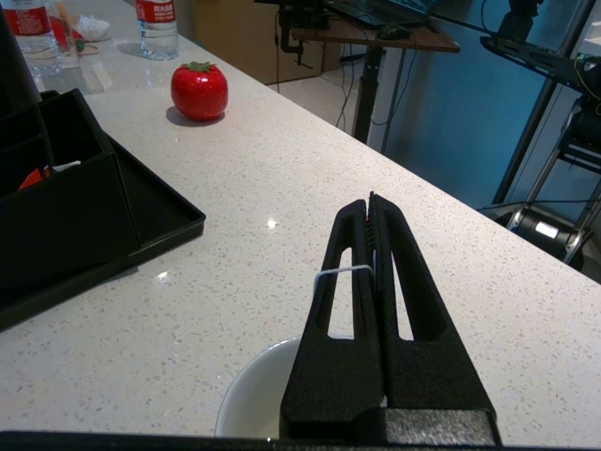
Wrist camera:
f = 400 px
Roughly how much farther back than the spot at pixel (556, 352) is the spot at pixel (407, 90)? Something like 138.4 centimeters.
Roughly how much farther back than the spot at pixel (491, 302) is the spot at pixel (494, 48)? Something like 77.9 centimeters.
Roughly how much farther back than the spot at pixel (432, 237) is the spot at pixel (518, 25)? Something like 66.5 centimeters.
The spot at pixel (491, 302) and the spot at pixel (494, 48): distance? Straight line: 104.9 centimeters.
